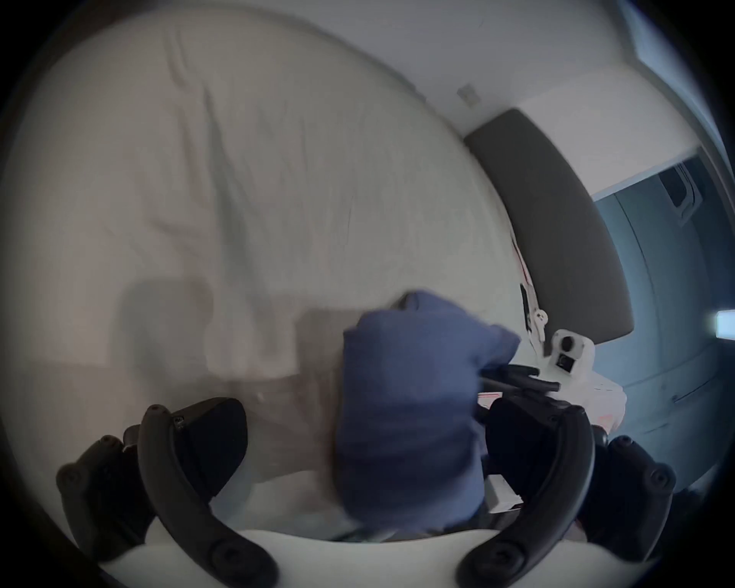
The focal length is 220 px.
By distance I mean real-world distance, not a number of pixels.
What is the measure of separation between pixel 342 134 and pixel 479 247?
317 mm

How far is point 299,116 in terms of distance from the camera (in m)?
0.163

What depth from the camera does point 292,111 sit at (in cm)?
15.9

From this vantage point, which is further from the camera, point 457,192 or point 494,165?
point 494,165

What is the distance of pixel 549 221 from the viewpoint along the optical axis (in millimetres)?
790

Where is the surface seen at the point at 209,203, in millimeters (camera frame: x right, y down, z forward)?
(-88, -50, 93)

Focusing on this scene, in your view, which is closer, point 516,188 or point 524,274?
point 524,274

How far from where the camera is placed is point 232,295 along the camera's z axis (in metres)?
0.094

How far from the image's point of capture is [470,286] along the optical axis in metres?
0.285

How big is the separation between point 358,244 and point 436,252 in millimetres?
120

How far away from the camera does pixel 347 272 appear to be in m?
0.146

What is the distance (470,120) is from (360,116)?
4.683ft

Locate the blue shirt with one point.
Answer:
[409,422]

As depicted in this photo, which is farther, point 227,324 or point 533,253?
point 533,253

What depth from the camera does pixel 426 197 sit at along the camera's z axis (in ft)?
0.909

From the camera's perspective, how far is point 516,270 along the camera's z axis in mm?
660

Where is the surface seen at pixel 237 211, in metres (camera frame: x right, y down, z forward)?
(-0.074, -0.048, 0.104)

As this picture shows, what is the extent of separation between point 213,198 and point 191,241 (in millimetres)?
31
